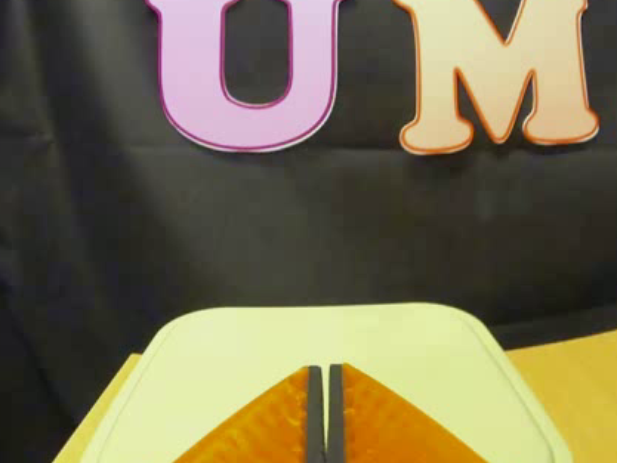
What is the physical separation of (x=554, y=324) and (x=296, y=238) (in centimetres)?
50.9

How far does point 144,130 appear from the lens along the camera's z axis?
0.660 metres

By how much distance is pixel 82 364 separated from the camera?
816 millimetres

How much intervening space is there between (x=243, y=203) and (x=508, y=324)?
0.513 meters

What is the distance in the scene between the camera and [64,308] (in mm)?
773

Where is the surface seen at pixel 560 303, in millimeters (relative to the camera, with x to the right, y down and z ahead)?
(444, 169, 755)

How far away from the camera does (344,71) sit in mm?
615

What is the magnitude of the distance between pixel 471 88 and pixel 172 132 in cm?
44.6

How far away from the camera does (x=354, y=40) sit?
599 millimetres

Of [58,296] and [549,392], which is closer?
[549,392]

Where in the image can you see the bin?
(450, 361)

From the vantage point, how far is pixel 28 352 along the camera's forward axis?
786 mm

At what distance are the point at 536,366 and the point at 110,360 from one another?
723 mm

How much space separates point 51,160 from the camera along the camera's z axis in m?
0.683

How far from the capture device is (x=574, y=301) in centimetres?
75.4

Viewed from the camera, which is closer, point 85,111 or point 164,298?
point 85,111

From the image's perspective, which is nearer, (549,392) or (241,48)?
(549,392)

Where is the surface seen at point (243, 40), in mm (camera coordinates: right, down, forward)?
(-96, -303, 608)
